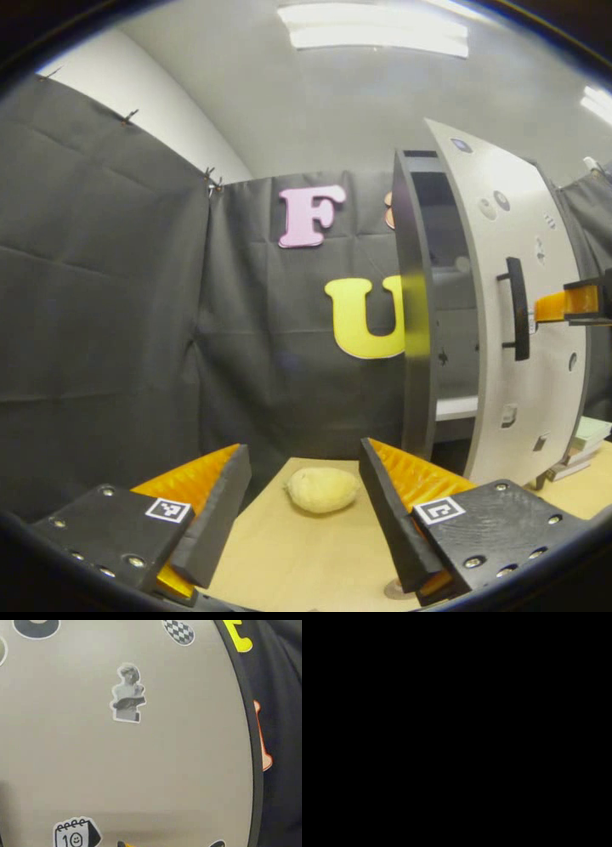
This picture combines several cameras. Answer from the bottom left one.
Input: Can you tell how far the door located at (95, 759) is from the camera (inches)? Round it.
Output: I'd say 7 in.
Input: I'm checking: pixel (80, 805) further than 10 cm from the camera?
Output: yep
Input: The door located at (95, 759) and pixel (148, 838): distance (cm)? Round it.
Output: About 10 cm apart.
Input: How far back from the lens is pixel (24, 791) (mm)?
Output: Close to 155 mm.
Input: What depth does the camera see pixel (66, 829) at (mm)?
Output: That's 166 mm.
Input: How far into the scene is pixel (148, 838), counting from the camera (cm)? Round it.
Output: Roughly 20 cm from the viewpoint.
